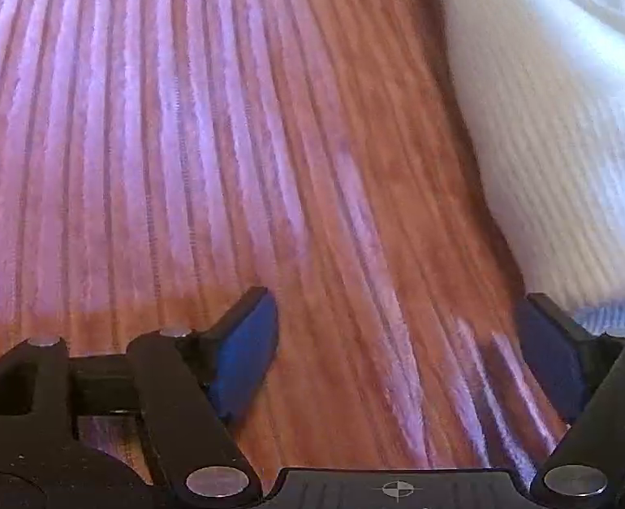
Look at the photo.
Which one is deeper in the image, point (378, 163) or point (546, 219)?
point (378, 163)
is the camera less than 30 centimeters away from point (560, 106)
Reply YES or NO.
YES
Point (314, 341) is how far from the camera?
~16.1 centimeters
Give the 3D distance separating point (379, 424) and point (560, 106).
~12.0 centimeters
